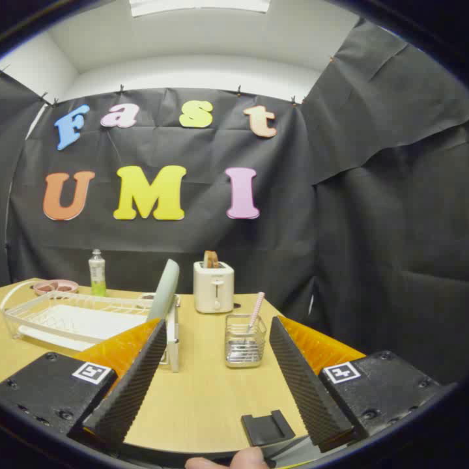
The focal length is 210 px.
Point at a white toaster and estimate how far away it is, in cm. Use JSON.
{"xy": [213, 286], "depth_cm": 63.7}
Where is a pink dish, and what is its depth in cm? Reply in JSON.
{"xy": [55, 286], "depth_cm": 66.2}
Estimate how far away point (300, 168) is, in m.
1.08
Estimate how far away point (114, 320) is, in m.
0.47
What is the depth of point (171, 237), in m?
0.96
